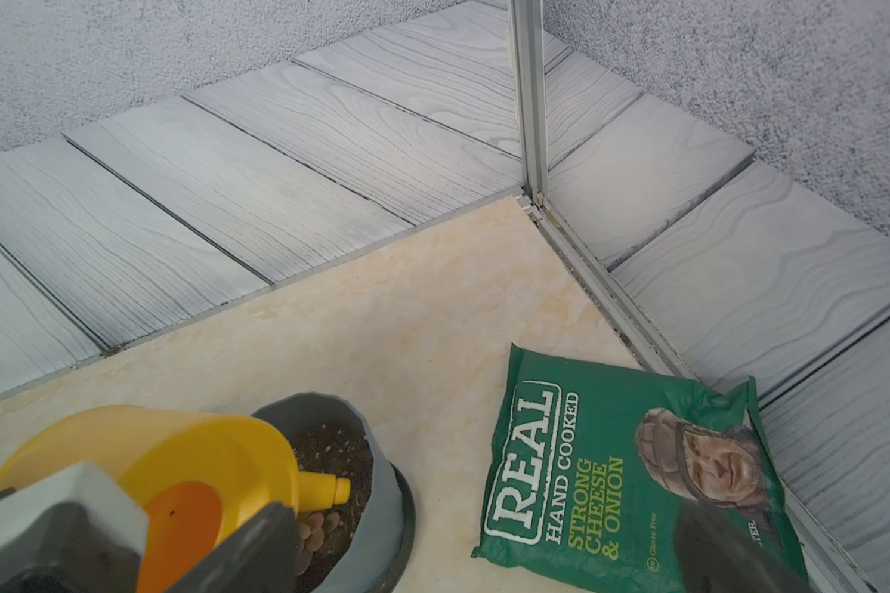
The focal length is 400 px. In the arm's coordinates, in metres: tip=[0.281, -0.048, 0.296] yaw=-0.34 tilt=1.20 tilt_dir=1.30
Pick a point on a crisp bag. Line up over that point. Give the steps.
Crisp bag: pixel (602, 454)
Spot straight below the gripper: below the image
Gap right in the image ≈ 0.058 m
Gap up in the image ≈ 0.103 m
Image right, in the arm's axes = (cos(yaw), sin(yaw)) = (cos(-0.34), sin(-0.34)) = (0.943, -0.333)
Image up, in the arm's axes = (-sin(yaw), cos(yaw)) = (0.333, 0.943)
Move = gap right × image right + gap up × image up = 0.058 × (0.943, -0.333) + 0.103 × (0.333, 0.943) = (0.089, 0.078) m
Goal = tip + move = (0.281, -0.048) + (0.089, 0.078) = (0.370, 0.030) m
Length of the move = √(0.089² + 0.078²) = 0.118 m
Lined up already (within 0.02 m)? 0.118 ≥ 0.02, so no
